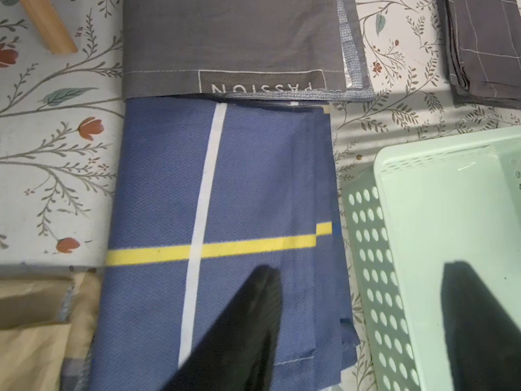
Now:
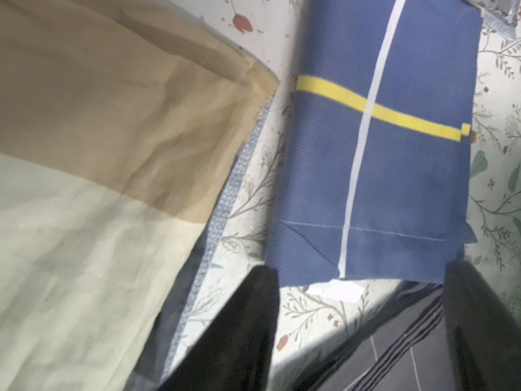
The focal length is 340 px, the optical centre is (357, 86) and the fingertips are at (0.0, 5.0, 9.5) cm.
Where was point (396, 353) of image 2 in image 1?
out of view
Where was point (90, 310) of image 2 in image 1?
out of view
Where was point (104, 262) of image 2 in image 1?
out of view
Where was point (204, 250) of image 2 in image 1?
out of view
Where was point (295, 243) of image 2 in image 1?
out of view
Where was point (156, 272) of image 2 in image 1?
out of view
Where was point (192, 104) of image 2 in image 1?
[0, 367]
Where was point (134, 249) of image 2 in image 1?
out of view
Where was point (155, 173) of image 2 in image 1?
out of view
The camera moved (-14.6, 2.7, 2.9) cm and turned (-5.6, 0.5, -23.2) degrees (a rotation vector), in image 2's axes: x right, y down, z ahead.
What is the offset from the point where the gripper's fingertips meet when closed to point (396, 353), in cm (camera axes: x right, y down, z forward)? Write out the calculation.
Match in image 1: out of view, so can't triangulate
Depth by eye ≈ 24.4 cm
Right of the camera ≈ 2.8 cm
Down from the camera ≈ 18.0 cm
Offset = (right, down, depth) − fingertips = (2.8, 18.0, 24.4) − (0.0, 5.0, 9.5) = (2.8, 13.0, 14.9) cm
Is that point where the fingertips would close? no
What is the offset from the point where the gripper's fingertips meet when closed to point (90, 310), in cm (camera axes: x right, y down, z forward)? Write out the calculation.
Match in image 1: out of view, so can't triangulate
Depth by eye ≈ 13.0 cm
Right of the camera ≈ -10.2 cm
Down from the camera ≈ 8.0 cm
Offset = (right, down, depth) − fingertips = (-10.2, 8.0, 13.0) − (0.0, 5.0, 9.5) = (-10.2, 3.0, 3.5) cm
Is that point where the fingertips would close? no
